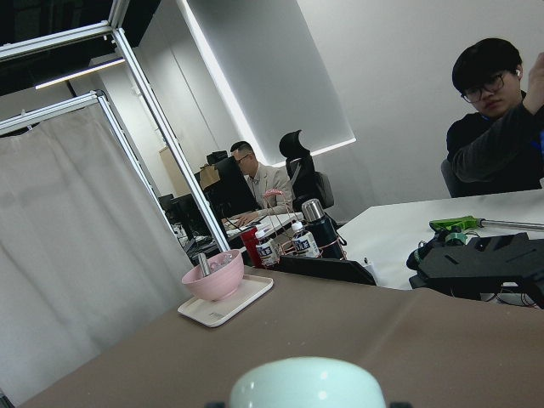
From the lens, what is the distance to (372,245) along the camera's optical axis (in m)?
1.34

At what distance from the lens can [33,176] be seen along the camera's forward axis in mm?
1694

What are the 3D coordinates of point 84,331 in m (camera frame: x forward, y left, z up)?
(1.720, 0.826, -0.567)

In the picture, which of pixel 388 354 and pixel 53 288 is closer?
pixel 388 354

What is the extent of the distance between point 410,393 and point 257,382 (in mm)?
466

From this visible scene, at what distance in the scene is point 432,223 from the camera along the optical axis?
4.005 ft

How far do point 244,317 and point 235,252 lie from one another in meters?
0.31

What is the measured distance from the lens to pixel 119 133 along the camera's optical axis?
187.9cm

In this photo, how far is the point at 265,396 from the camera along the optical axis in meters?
0.12

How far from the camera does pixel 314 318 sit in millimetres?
820

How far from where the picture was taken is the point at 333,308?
82.6cm

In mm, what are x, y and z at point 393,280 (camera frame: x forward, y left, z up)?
(1039, -320, -205)

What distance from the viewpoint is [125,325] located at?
179.9cm

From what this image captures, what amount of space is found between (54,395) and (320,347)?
79.1 cm

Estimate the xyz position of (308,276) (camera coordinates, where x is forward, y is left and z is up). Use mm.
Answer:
(1052, -94, -198)

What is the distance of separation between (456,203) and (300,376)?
1392 mm

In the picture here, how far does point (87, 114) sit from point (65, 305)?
2.828 ft

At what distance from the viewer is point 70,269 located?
1.72 meters

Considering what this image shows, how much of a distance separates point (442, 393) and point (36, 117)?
1.86 metres

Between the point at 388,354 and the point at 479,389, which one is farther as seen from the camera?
the point at 388,354

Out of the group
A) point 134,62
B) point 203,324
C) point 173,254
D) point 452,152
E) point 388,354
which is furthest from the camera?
point 173,254

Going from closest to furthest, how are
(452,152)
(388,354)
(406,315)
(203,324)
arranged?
1. (388,354)
2. (406,315)
3. (203,324)
4. (452,152)

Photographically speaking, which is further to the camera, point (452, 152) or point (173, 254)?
point (173, 254)
